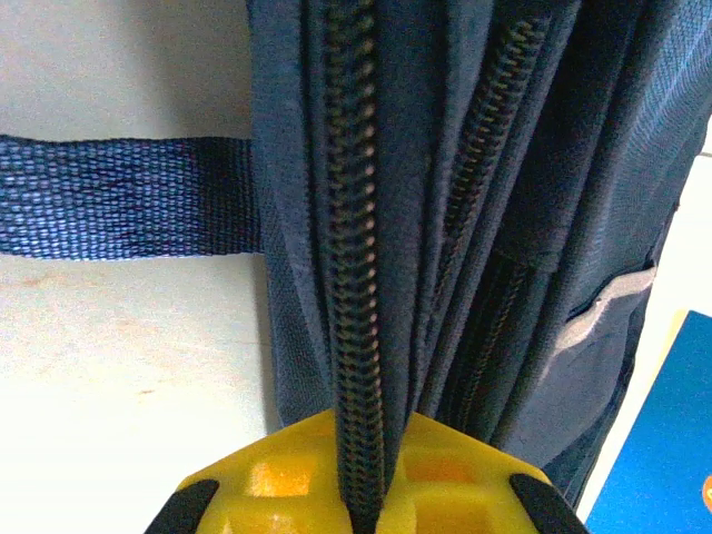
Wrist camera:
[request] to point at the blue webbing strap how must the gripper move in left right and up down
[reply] Left 4.7 centimetres / up 4.8 centimetres.
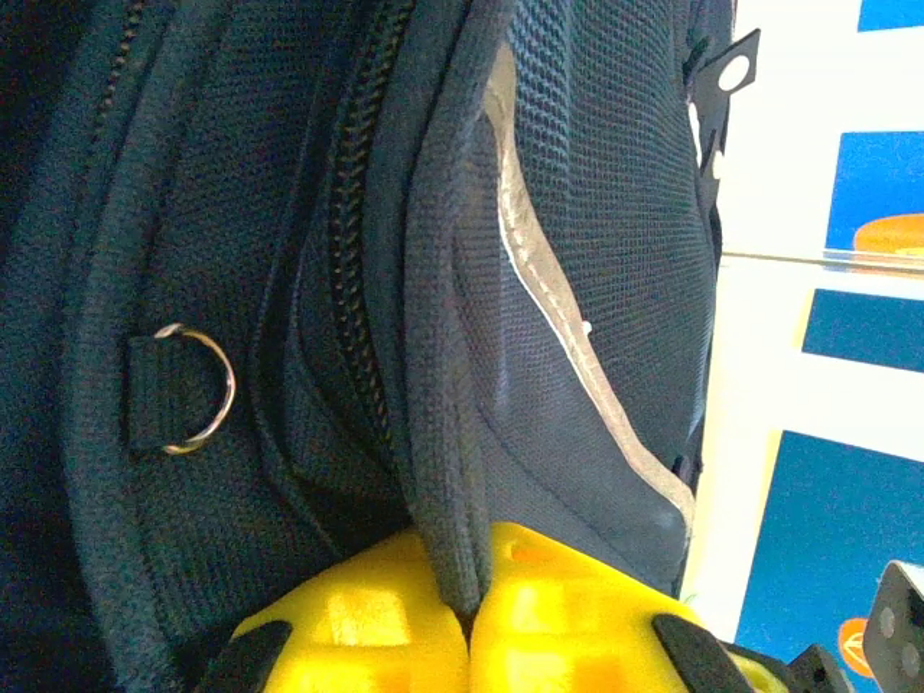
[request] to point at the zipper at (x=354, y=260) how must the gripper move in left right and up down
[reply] Left 1.5 centimetres / up 5.1 centimetres.
